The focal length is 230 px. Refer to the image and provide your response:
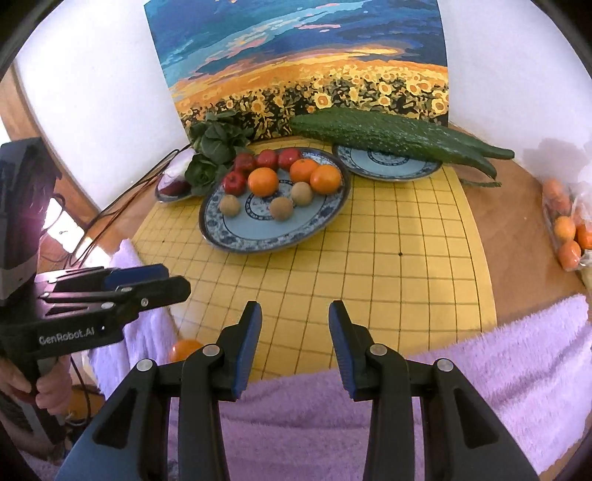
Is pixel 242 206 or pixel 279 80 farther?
pixel 279 80

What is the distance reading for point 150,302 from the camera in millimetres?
120

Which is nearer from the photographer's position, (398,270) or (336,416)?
(336,416)

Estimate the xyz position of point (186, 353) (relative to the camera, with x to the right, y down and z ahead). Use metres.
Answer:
(-0.081, 0.078, 0.140)

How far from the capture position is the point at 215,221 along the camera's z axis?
0.817 ft

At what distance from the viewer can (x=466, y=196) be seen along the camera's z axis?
20.4 centimetres

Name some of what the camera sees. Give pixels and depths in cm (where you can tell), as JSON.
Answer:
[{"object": "sunflower painting", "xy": [303, 70], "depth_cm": 27.7}, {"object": "wooden table", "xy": [518, 222]}]

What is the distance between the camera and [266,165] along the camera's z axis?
268mm

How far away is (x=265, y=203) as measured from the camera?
9.99 inches

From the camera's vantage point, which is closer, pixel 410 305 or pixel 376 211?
pixel 410 305

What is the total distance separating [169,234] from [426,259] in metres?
0.305

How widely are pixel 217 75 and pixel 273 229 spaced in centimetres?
30.7

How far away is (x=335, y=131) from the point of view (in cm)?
25.3

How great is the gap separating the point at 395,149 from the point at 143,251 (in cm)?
35.7

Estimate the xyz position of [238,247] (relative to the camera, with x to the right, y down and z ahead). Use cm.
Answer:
(-5.5, 0.0, 21.1)

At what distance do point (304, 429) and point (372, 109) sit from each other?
0.407m

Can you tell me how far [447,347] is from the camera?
0.121 m

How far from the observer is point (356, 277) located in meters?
0.181
